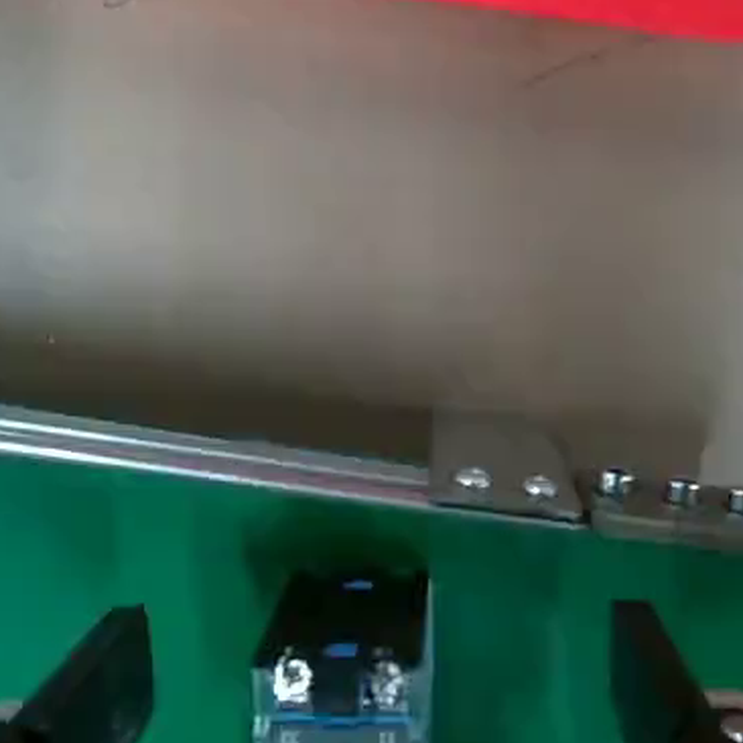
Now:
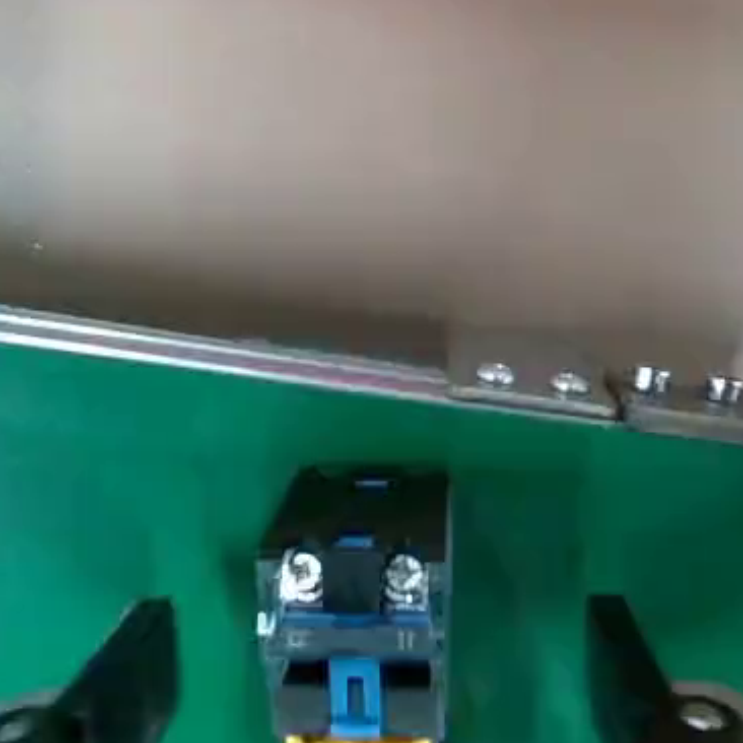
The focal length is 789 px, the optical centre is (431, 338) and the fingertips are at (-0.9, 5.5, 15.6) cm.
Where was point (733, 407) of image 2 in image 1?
[691, 509]
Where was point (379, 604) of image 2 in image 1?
[363, 705]
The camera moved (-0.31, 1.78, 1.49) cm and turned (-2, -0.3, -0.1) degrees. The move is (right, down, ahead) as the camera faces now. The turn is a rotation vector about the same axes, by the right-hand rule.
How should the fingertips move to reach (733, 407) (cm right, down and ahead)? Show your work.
Match in image 1: (691, 509)
Lens distortion: small
Corrected for the turn = (691, 509) rotated by (2, 0.3, 0.1) degrees = (693, 481)
Disparity in y = 481 - 407 = 74 px
Pixels from centre = 481 - 338 = 143 px
Depth = (focal length * move down - pixels from centre * move ahead) / disparity = (789 * 1.78 - 143 * 1.49) / 74 = (1404.42 - 213.07) / 74 = 1191.35 / 74 = 16.1 cm
Right of the camera = (x - centre x) * depth / focal length = (733 - 431) * 16.1 / 789 = 6.2 cm
Down from the camera = (y - centre y) * depth / focal length = (407 - 338) * 16.1 / 789 = 1.4 cm
From the fingertips = (right, down, depth) - fingertips = (6.2, 1.4, 16.1) - (-0.9, 5.5, 15.6) = (7.1, -4.1, 0.5) cm
Between the fingers? no
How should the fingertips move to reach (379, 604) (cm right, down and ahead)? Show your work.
Match in image 1: (363, 705)
Lens distortion: small
Corrected for the turn = (363, 705) rotated by (2, 0.3, 0.1) degrees = (368, 672)
Disparity in y = 672 - 604 = 68 px
Pixels from centre = 672 - 338 = 334 px
Depth = (focal length * move down - pixels from centre * move ahead) / disparity = (789 * 1.78 - 334 * 1.49) / 68 = (1404.42 - 497.66) / 68 = 906.76 / 68 = 13.3 cm
Right of the camera = (x - centre x) * depth / focal length = (379 - 431) * 13.3 / 789 = -0.9 cm
Down from the camera = (y - centre y) * depth / focal length = (604 - 338) * 13.3 / 789 = 4.5 cm
From the fingertips = (right, down, depth) - fingertips = (-0.9, 4.5, 13.3) - (-0.9, 5.5, 15.6) = (0.0, -1.0, -2.3) cm
Between the fingers? maybe
